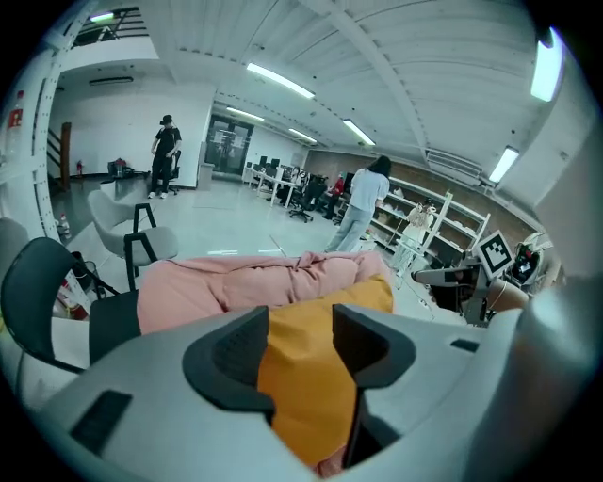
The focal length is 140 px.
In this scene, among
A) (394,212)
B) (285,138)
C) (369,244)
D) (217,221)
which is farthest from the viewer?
(285,138)

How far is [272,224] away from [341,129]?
12.233 feet

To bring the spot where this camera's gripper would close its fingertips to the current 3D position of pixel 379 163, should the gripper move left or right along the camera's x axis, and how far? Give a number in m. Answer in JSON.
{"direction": "right", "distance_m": 0.945}

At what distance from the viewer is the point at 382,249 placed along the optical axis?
11.279 feet

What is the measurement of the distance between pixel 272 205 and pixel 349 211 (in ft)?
8.423

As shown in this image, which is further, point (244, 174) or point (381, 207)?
point (244, 174)

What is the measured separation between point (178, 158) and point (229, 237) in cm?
261.1

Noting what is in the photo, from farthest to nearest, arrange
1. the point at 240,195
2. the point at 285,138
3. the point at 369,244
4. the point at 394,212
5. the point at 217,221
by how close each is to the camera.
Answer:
the point at 285,138, the point at 240,195, the point at 394,212, the point at 369,244, the point at 217,221

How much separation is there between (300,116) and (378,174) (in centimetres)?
387.7

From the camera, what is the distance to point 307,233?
2.878 metres

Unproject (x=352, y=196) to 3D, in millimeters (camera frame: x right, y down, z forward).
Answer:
(672, -530, 1698)

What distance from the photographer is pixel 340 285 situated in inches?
13.87

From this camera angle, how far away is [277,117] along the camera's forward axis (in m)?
3.931

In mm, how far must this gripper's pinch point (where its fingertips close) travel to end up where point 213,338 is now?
77

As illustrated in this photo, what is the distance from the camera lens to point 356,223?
1766mm

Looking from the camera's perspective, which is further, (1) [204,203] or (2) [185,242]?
(1) [204,203]

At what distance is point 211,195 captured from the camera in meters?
3.215

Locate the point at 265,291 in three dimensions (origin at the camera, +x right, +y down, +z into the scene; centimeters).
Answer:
(-6.2, 9.7, 24.5)

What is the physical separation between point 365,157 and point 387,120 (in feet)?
6.661

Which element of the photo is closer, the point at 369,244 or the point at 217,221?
the point at 217,221

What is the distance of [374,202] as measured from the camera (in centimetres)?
157.5

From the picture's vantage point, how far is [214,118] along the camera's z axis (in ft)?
11.771

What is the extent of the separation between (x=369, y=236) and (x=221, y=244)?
232.9 centimetres

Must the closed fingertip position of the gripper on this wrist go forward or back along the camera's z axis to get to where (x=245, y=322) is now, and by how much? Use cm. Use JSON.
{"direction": "back", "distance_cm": 4.2}

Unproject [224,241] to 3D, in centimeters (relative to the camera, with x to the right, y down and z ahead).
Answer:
(-101.3, 4.6, 180.0)

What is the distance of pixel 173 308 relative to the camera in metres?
0.144

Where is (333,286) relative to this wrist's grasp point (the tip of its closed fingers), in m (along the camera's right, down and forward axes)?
(0.074, 0.065, 0.222)
